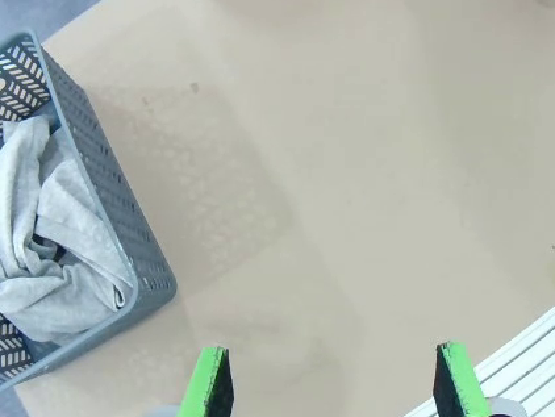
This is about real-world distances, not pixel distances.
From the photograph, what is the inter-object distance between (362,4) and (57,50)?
381 mm

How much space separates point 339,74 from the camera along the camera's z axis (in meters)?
0.491

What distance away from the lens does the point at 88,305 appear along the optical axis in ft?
1.418

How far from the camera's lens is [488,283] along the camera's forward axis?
1.447 feet

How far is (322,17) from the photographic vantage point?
0.504 metres

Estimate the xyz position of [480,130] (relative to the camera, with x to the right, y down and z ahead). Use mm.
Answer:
(213, -83, 465)

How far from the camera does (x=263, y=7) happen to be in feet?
1.690

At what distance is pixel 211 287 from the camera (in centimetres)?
47.3

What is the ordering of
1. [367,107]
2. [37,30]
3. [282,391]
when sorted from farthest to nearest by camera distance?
[37,30] → [367,107] → [282,391]

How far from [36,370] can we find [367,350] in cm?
30.9

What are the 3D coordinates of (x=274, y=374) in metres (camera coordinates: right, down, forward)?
(-0.005, 0.164, 0.453)

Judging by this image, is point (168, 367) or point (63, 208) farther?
point (168, 367)

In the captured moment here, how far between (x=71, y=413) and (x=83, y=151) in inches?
11.62

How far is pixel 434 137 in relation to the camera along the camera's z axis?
0.469m

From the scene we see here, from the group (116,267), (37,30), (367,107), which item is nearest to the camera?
(116,267)

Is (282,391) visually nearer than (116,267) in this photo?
No

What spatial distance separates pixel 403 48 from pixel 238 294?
0.315m

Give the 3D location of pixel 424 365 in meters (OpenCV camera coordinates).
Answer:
(0.143, 0.156, 0.437)

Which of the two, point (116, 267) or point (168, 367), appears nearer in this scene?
point (116, 267)

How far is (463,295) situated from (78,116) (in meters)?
0.421

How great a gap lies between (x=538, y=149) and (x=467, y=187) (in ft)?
0.315

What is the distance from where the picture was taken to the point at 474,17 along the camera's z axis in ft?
1.591

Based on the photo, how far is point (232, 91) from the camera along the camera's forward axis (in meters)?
0.503
